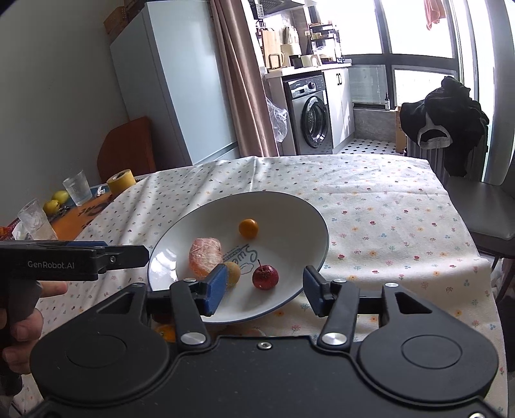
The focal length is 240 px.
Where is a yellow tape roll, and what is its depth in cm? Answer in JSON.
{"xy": [121, 180], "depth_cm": 55.8}
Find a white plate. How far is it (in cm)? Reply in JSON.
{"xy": [290, 209], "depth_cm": 30.0}
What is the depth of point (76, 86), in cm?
89.8
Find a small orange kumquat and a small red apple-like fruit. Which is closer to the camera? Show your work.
Small orange kumquat: at (248, 228), depth ≈ 30.1 cm
Small red apple-like fruit: at (265, 277), depth ≈ 22.8 cm
Depths: 22.8 < 30.1
Answer: small red apple-like fruit
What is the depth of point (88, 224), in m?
0.448
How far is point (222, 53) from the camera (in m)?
1.036
